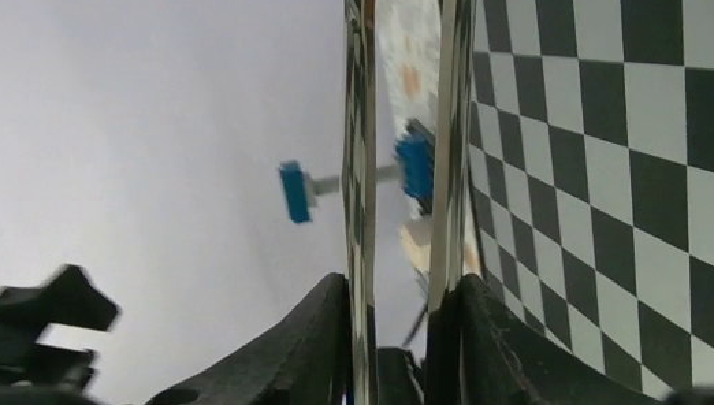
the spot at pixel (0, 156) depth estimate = 799 millimetres.
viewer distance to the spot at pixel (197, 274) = 890 millimetres.
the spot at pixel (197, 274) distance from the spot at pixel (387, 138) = 343 millimetres.
